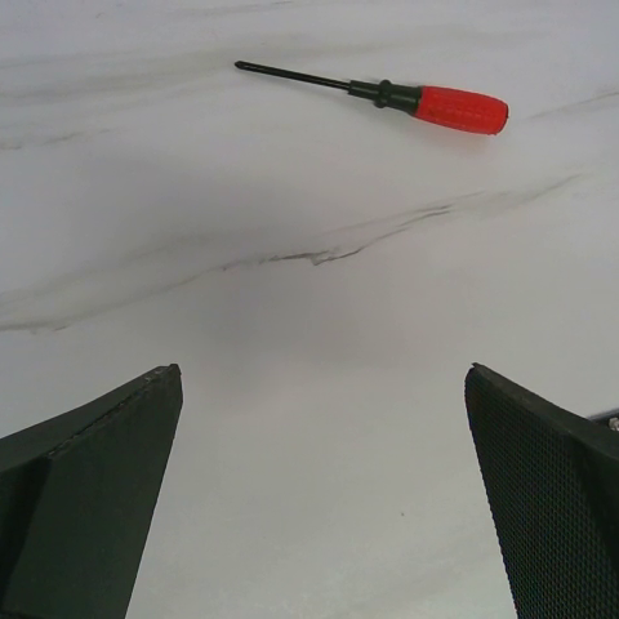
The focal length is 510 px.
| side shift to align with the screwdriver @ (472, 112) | 97 mm right. |
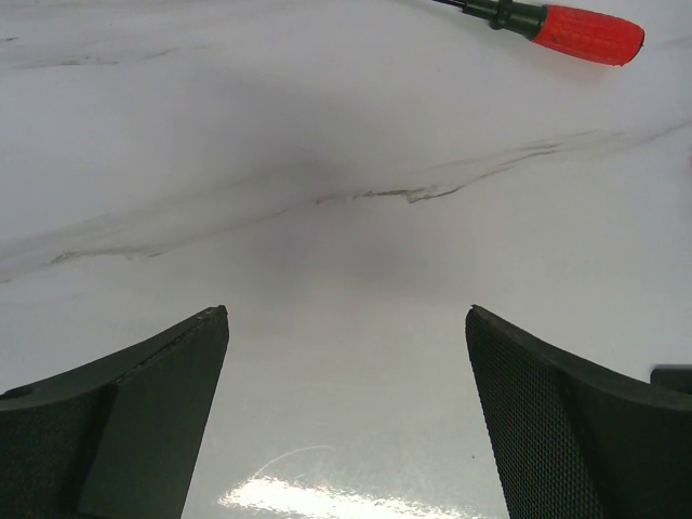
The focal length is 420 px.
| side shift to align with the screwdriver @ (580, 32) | 132 mm right. |
